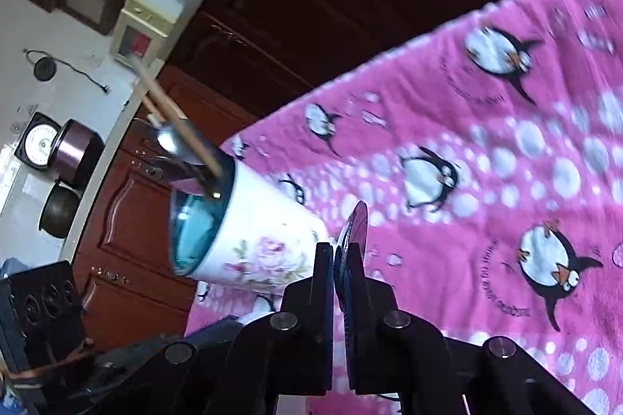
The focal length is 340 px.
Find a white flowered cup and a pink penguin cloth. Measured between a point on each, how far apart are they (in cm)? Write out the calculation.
White flowered cup: pixel (254, 239), depth ≈ 26.2 cm
Pink penguin cloth: pixel (555, 161), depth ≈ 17.4 cm
Difference across the image ≈ 20.8 cm
Depth difference = 26.2 − 17.4 = 8.8 cm
Straight-line distance = √(difference across the image² + depth difference²) = √(20.8² + 8.8²) = 22.6 cm
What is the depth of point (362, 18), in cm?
93.3
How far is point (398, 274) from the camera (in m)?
0.237
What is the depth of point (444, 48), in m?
0.227
